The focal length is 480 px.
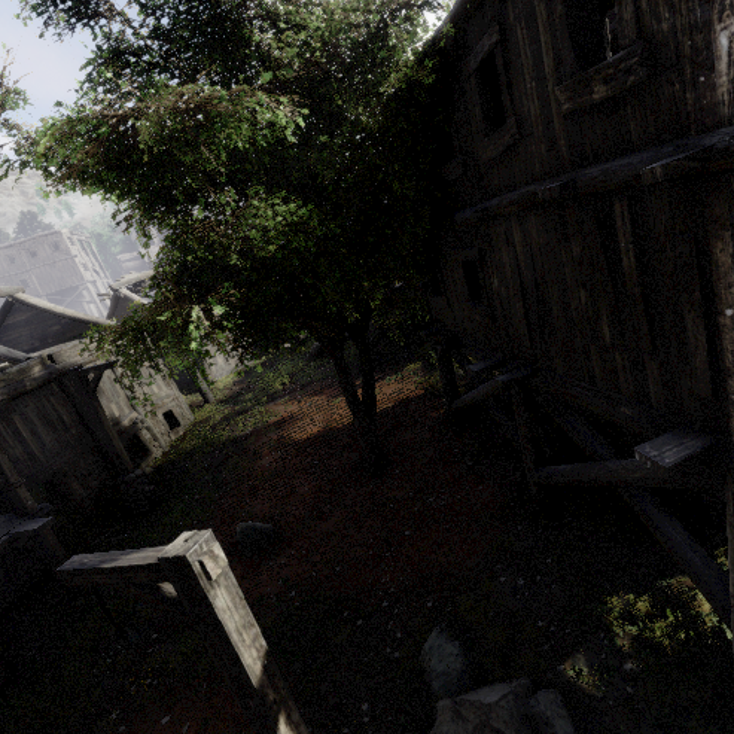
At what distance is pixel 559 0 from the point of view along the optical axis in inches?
191

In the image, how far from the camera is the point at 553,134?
5.66m

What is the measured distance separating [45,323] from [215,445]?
30.7 ft

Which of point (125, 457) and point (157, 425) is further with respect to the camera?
point (157, 425)

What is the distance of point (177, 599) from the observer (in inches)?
156

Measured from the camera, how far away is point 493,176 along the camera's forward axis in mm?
7468

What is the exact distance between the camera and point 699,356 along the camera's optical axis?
173 inches

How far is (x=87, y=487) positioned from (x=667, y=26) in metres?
18.0

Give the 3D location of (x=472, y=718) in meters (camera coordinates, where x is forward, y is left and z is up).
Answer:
(5.90, -1.37, -4.51)

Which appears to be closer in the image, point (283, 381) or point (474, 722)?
point (474, 722)

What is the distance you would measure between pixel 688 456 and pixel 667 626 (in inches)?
141

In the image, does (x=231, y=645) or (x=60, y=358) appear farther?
(x=60, y=358)

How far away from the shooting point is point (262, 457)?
16445 millimetres

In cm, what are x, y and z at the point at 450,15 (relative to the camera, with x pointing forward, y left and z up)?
(725, -129, 529)

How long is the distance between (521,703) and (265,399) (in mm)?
17476

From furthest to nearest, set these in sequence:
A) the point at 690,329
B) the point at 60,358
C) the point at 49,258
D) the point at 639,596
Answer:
1. the point at 49,258
2. the point at 60,358
3. the point at 639,596
4. the point at 690,329

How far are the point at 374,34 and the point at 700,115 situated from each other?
20.6ft

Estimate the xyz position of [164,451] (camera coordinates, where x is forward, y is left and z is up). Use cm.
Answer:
(1965, 801, -344)

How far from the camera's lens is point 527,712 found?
5.67 meters

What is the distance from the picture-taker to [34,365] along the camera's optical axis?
1571 centimetres

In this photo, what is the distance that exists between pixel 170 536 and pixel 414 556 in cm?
755

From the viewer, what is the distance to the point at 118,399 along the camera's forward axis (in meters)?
18.4

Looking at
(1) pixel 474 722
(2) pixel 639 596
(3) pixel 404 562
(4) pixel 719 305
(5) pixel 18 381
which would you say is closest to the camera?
(4) pixel 719 305
